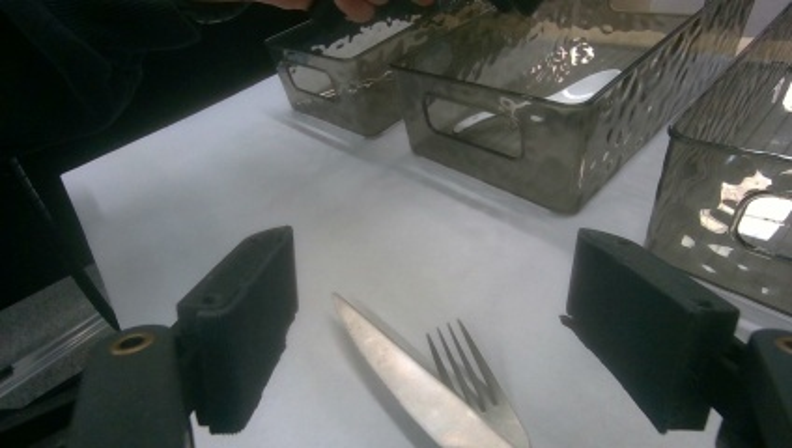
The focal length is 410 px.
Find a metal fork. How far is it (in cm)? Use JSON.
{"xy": [477, 387], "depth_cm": 18.3}
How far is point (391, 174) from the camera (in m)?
0.33
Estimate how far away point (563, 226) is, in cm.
24.8
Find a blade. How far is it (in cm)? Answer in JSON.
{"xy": [441, 413], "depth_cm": 16.8}
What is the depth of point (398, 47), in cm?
34.7
